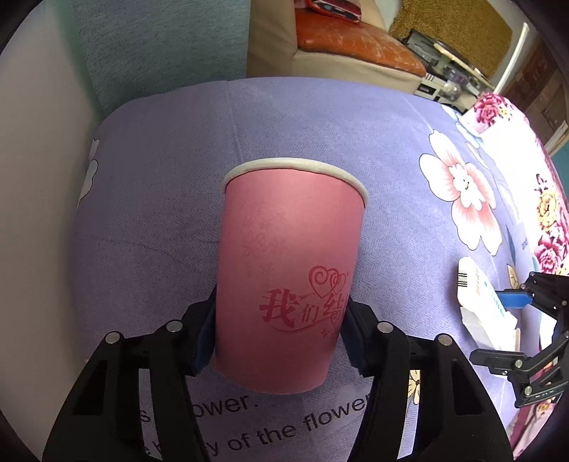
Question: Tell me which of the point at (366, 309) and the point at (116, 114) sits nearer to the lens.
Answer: the point at (366, 309)

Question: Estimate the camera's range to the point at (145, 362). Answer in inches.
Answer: 2.5 inches

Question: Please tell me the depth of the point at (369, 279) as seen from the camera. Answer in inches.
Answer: 5.4 inches

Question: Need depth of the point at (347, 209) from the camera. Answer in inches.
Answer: 3.3 inches

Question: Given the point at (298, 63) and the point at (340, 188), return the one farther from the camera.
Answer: the point at (298, 63)

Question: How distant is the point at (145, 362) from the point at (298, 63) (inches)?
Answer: 32.6 inches

